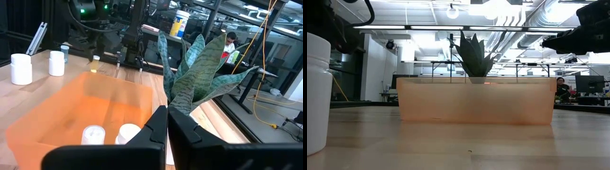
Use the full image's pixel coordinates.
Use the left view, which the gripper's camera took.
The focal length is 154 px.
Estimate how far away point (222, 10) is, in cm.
322.8
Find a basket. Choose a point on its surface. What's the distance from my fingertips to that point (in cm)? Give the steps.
Where the fingertips would meet: pixel (168, 111), depth ≈ 10.9 cm
Basket: pixel (56, 113), depth ≈ 29.8 cm
Ahead = object depth - fingertip depth = 29.8 - 10.9 = 18.9 cm
Right of the fingertips ≈ -20.1 cm
Down from the fingertips ≈ 3.7 cm
Straight-line distance = sqrt(ahead^2 + right^2 + down^2) = sqrt(18.9^2 + (-20.1)^2 + 3.7^2) = 27.8 cm
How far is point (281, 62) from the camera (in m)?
3.43
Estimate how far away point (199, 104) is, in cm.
26.3
